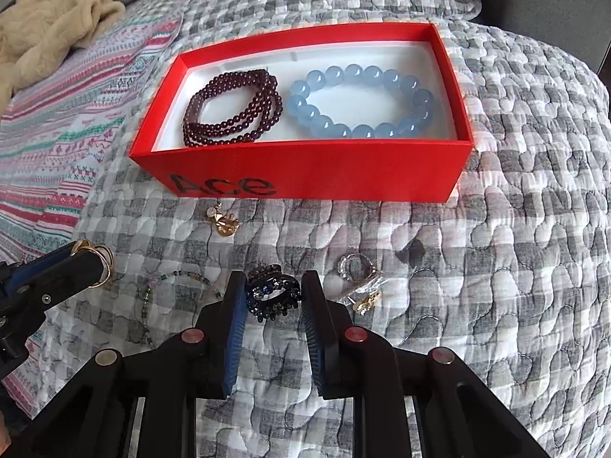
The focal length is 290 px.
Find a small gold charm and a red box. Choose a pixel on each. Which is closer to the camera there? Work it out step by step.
Small gold charm: pixel (225, 223), depth ≈ 18.2 cm
Red box: pixel (354, 170), depth ≈ 13.3 cm
Compare the depths: 13.3 < 18.2
Closer to the camera: red box
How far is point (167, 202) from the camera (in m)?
0.207
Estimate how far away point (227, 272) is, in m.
0.168
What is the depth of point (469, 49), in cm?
18.2
